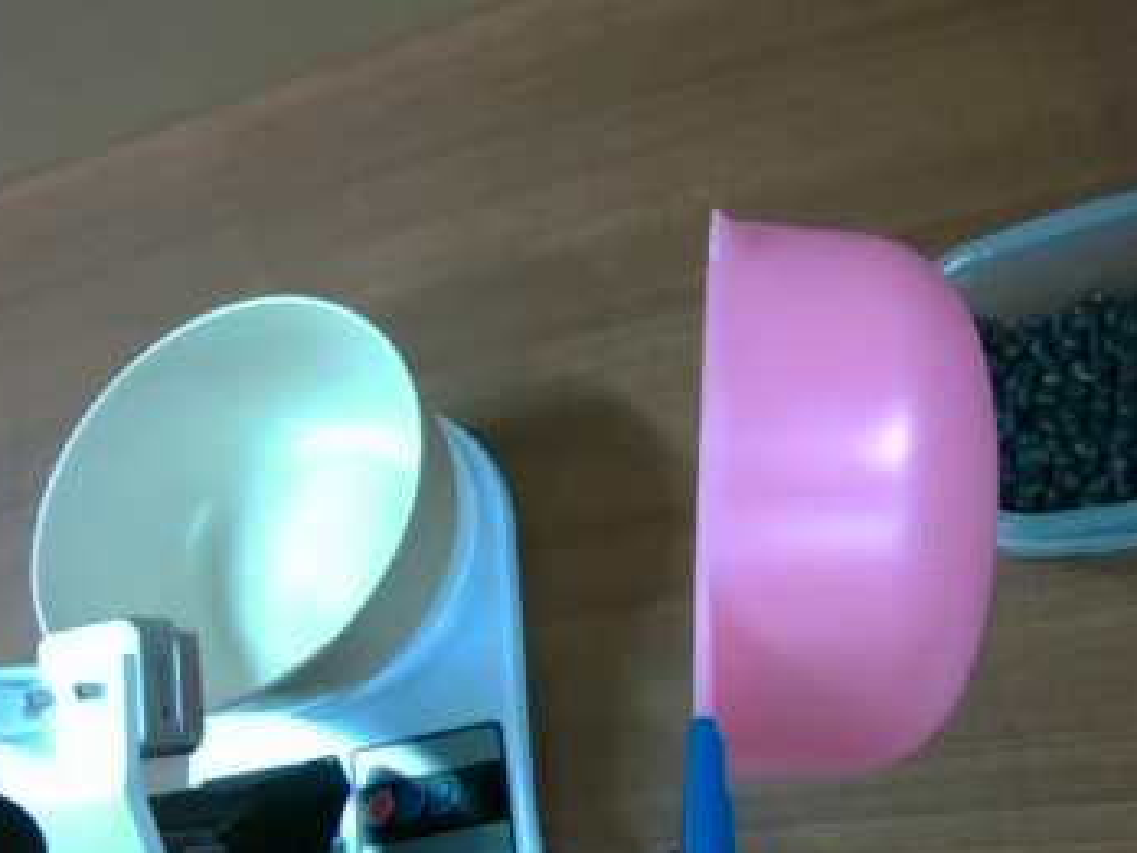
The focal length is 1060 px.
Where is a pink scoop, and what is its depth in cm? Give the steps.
Position in the image: (847, 419)
Opposite edges: (702, 494), (996, 505)
Size in pixels = √((996 - 702)² + (505 - 494)²) = 294 px
True size ≈ 3.3 cm
Depth = focal length · true size / size in pixels = 1060 · 3.3 / 294 = 11.9 cm
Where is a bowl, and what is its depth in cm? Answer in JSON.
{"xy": [253, 498], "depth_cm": 46.0}
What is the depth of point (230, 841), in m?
0.297
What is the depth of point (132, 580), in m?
0.425
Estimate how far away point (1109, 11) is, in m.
0.480
